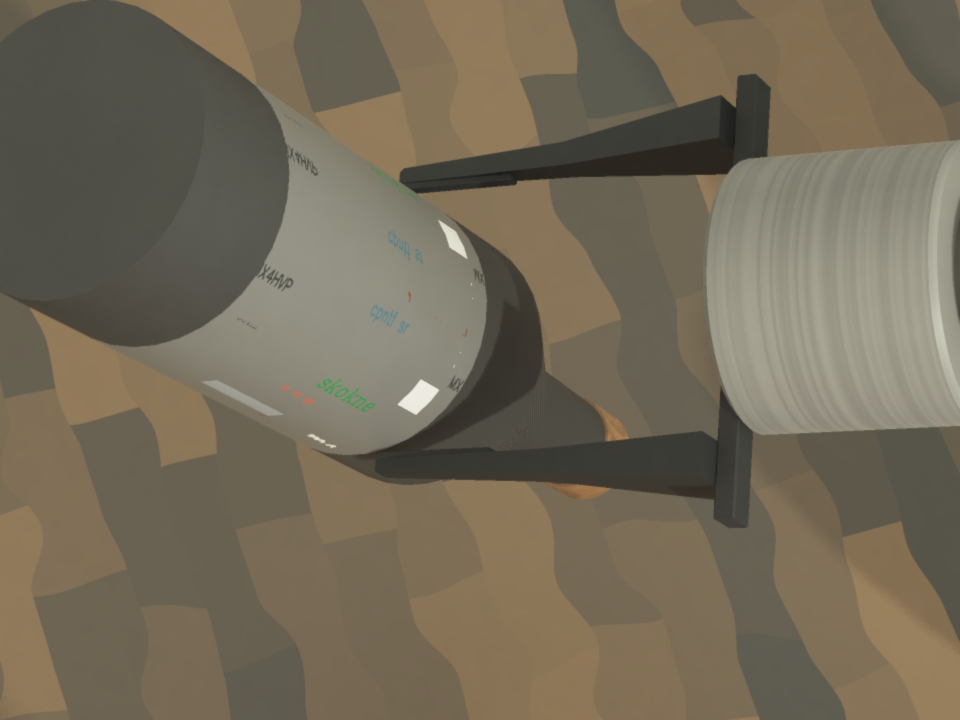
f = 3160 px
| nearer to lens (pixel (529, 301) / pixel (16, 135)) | pixel (16, 135) |
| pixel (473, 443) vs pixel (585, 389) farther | pixel (585, 389) |
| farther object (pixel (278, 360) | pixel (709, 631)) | pixel (709, 631) |
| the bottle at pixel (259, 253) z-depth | 76.6 cm |
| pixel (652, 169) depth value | 86.1 cm |
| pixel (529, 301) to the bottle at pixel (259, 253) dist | 14.8 cm |
